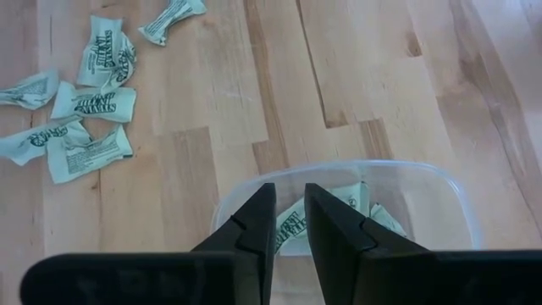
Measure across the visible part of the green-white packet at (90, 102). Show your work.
Actual size ≈ 6.2 cm
Edge pixels: (56, 99), (133, 107)
Apparent size = sqrt((133 - 56)^2 + (107 - 99)^2) = 77 px
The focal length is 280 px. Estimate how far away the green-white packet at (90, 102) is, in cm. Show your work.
Depth = focal length * actual size / apparent size = 280 * 6.2 / 77 = 22.5 cm
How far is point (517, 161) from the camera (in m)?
0.197
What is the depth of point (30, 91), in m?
0.216
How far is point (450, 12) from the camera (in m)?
0.220
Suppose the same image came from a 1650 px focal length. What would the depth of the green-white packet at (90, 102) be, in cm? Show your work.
Depth = focal length * actual size / apparent size = 1650 * 6.2 / 77 = 132.9 cm
